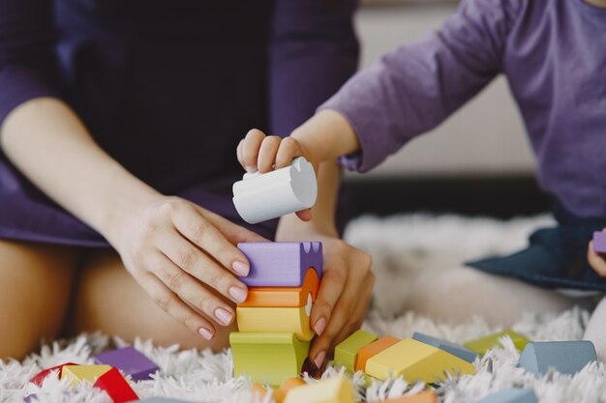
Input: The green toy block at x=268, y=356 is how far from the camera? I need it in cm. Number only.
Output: 62
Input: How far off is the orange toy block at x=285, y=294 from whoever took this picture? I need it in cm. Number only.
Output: 61
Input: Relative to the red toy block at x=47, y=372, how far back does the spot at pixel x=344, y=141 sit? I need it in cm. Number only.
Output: 10
